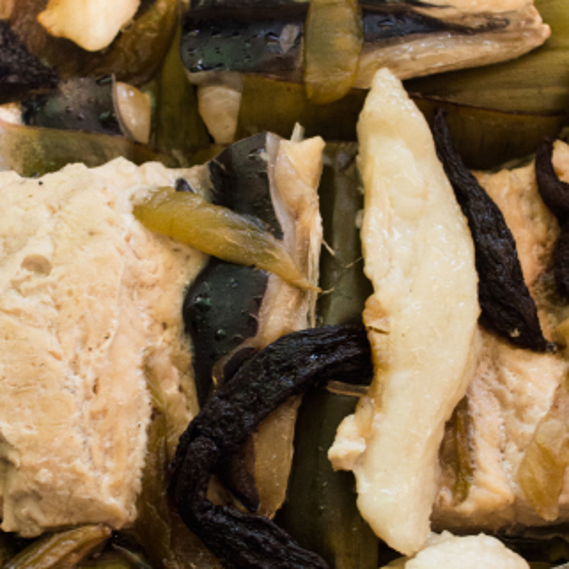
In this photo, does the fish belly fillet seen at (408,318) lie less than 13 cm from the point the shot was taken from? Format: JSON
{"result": false}
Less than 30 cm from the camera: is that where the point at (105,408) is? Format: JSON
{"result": true}
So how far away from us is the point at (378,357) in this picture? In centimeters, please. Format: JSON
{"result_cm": 23.7}
